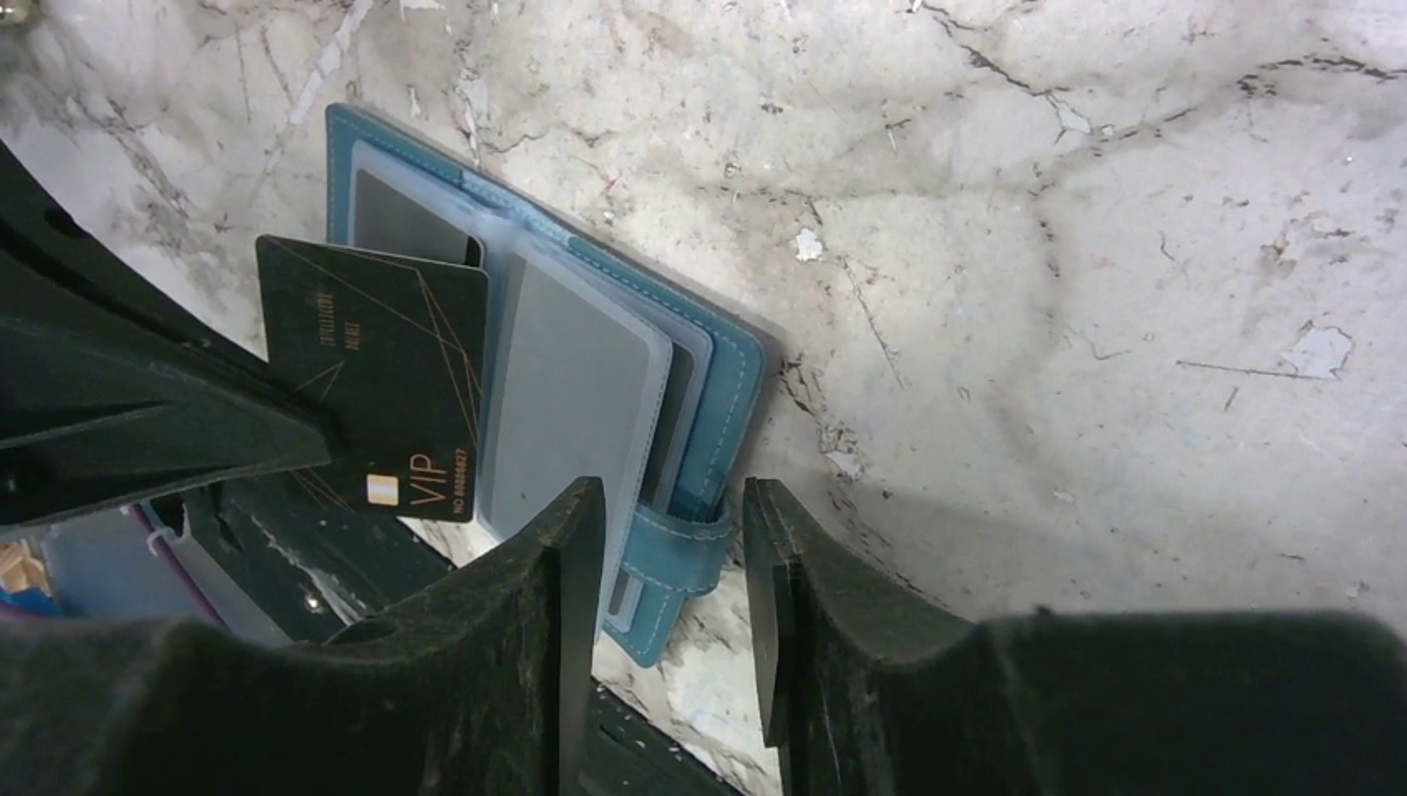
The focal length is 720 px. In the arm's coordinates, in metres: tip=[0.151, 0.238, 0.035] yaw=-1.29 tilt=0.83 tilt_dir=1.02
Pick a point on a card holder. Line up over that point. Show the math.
Card holder: at (681, 538)
Where the gripper would land: (713, 471)
Error right in the image: about -0.006 m
Error up in the image: about -0.016 m
Image right, in the arm's axes = (cos(yaw), sin(yaw)) = (cos(-1.29), sin(-1.29)) = (0.277, -0.961)
Image up, in the arm's axes = (-sin(yaw), cos(yaw)) = (0.961, 0.277)
Move = error right * image right + error up * image up = -0.006 * (0.277, -0.961) + (-0.016) * (0.961, 0.277) = (-0.017, 0.001) m
Goal = tip + move = (0.151, 0.238) + (-0.017, 0.001) = (0.134, 0.239) m
Length of the move = sqrt((-0.017)^2 + 0.001^2) = 0.017 m
Lined up already (within 0.02 m)? 0.017 < 0.02, so yes
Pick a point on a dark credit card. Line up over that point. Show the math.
Dark credit card: at (374, 315)
Where the gripper would land: (713, 471)
Error right in the image: about -0.087 m
Error up in the image: about 0.029 m
Image right, in the arm's axes = (cos(yaw), sin(yaw)) = (cos(-1.29), sin(-1.29)) = (0.277, -0.961)
Image up, in the arm's axes = (-sin(yaw), cos(yaw)) = (0.961, 0.277)
Move = error right * image right + error up * image up = -0.087 * (0.277, -0.961) + 0.029 * (0.961, 0.277) = (0.004, 0.092) m
Goal = tip + move = (0.151, 0.238) + (0.004, 0.092) = (0.155, 0.330) m
Length of the move = sqrt(0.004^2 + 0.092^2) = 0.092 m
Lined up already (within 0.02 m)? 0.092 >= 0.02, so no
